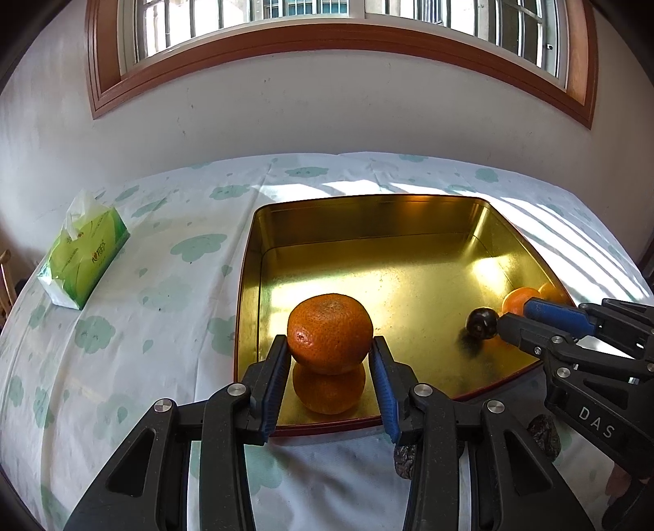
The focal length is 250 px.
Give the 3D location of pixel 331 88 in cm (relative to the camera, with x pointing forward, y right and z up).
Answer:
(43.2, 0.7, 40.8)

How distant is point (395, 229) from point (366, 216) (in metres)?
0.036

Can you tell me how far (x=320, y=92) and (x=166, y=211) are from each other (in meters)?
0.398

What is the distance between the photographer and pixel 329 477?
107 millimetres

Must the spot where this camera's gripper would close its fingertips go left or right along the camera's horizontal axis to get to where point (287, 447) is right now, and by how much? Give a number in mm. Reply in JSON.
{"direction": "left", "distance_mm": 23}

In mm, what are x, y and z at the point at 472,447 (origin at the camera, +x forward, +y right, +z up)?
(60, 49, -58)

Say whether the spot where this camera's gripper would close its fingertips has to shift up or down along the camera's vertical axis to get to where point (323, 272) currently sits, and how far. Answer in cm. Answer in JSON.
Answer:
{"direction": "up", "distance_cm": 3.8}

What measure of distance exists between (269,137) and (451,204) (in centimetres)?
46.2

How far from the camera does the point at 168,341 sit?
0.544 feet

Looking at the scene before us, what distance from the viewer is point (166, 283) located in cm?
21.0

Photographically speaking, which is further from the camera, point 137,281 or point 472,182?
point 472,182

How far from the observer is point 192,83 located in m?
0.394

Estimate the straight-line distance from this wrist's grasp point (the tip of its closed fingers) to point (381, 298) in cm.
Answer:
8.0

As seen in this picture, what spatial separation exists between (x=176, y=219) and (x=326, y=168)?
9.49 inches

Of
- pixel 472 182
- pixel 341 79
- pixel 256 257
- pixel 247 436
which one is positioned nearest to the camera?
pixel 247 436

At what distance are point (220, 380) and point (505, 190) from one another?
1.645ft

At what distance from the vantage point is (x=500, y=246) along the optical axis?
212 mm

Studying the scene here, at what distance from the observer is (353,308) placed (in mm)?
112

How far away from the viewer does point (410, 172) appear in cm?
37.6

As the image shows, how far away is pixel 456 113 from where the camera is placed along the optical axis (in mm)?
446

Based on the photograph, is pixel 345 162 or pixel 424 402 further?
pixel 345 162

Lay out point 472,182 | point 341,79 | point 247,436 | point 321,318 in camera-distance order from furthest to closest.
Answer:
point 341,79 → point 472,182 → point 321,318 → point 247,436

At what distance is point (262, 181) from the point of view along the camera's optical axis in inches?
13.79

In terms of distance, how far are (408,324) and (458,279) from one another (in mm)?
75

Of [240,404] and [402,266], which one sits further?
[402,266]

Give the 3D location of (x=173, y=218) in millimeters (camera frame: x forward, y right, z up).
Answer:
(294, -214, 80)

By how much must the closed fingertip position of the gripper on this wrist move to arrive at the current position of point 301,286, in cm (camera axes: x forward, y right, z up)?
(7.5, -2.2, 2.6)
